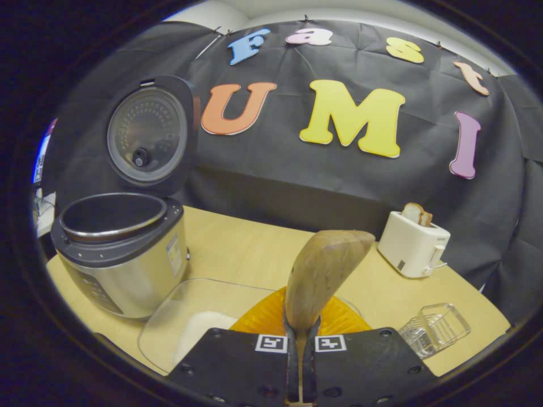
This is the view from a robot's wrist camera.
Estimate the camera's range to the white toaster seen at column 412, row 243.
around 35.4 cm
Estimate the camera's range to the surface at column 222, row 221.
around 63.8 cm
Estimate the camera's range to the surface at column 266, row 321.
around 8.7 cm
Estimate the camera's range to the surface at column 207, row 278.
around 30.7 cm
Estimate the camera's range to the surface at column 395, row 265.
around 39.3 cm
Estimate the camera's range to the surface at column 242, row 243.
around 48.1 cm
